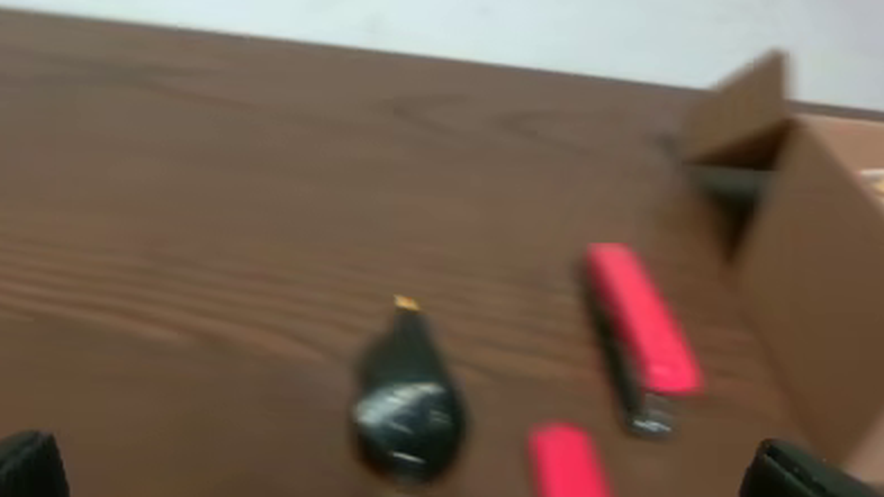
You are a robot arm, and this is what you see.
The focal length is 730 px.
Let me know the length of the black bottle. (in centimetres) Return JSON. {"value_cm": 6.0}
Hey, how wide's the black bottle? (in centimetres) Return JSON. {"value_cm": 4.2}
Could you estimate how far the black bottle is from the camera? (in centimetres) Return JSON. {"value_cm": 28.0}
